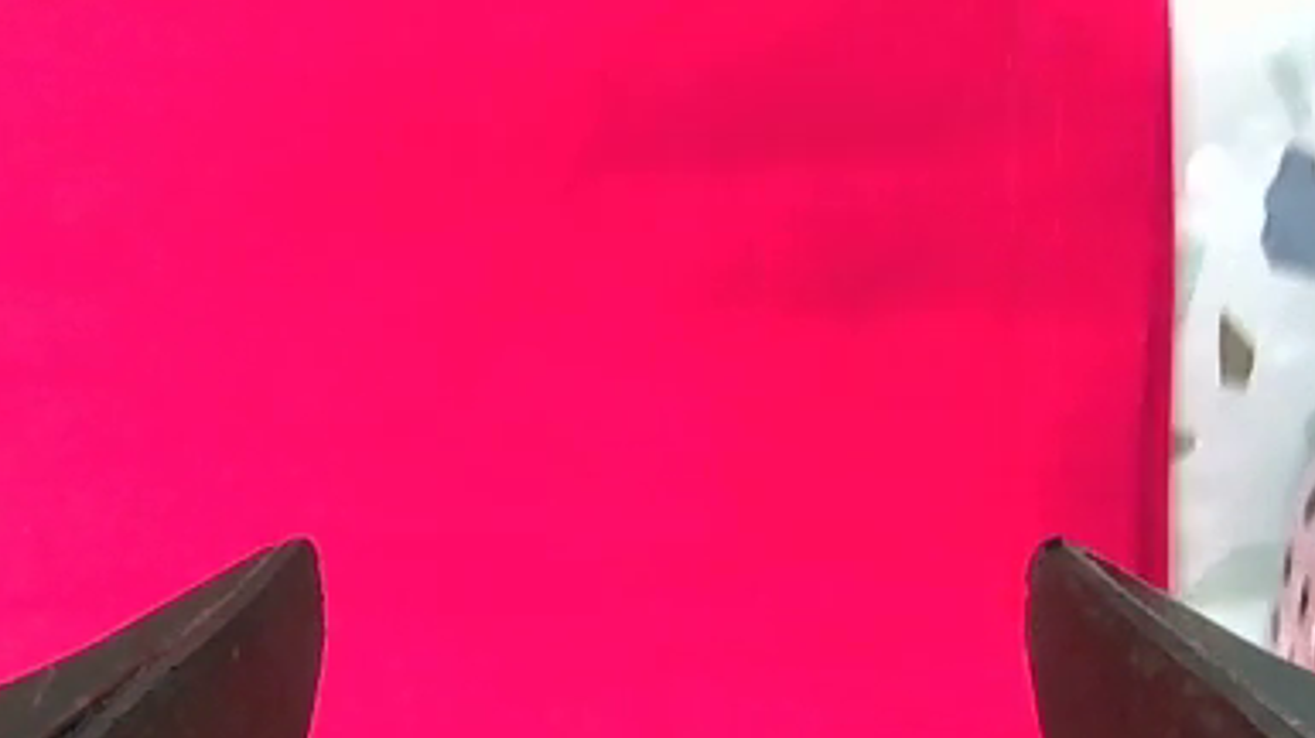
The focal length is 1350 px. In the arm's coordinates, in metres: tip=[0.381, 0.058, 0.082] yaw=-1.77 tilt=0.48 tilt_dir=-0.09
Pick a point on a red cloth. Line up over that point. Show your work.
Red cloth: at (643, 251)
Going straight down, the gripper lands at: (699, 352)
Offset right in the image ≈ -0.008 m
Offset up in the image ≈ 0.017 m
Image right, in the arm's axes = (cos(yaw), sin(yaw)) = (cos(-1.77), sin(-1.77)) = (-0.198, -0.980)
Image up, in the arm's axes = (-sin(yaw), cos(yaw)) = (0.980, -0.198)
Move = offset right × image right + offset up × image up = -0.008 × (-0.198, -0.980) + 0.017 × (0.980, -0.198) = (0.018, 0.004) m
Target = tip + move = (0.381, 0.058) + (0.018, 0.004) = (0.399, 0.062) m
Length of the move = √(0.018² + 0.004²) = 0.018 m
Lined up to begin with (within 0.02 m)? 0.018 < 0.02, so yes
